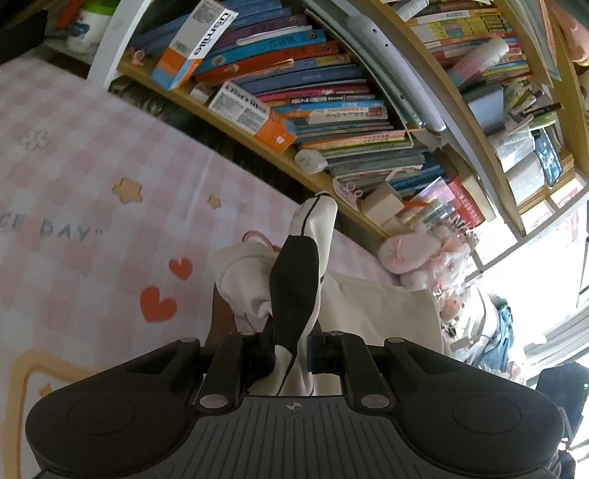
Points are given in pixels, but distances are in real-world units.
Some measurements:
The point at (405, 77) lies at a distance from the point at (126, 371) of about 16.1 inches.
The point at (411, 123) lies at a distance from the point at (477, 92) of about 5.2 inches.
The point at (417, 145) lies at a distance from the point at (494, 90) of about 8.4 inches.
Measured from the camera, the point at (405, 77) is 11.6 inches away.
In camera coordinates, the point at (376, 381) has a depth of 2.7 inches.
